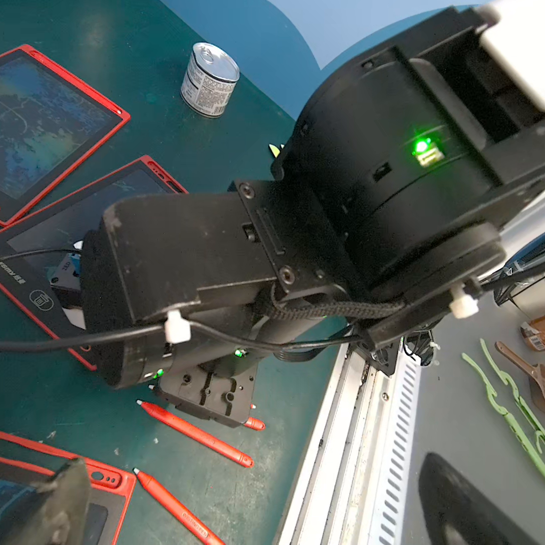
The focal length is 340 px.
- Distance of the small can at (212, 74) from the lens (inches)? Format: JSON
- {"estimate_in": 18.3}
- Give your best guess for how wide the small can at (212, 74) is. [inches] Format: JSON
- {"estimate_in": 2.8}
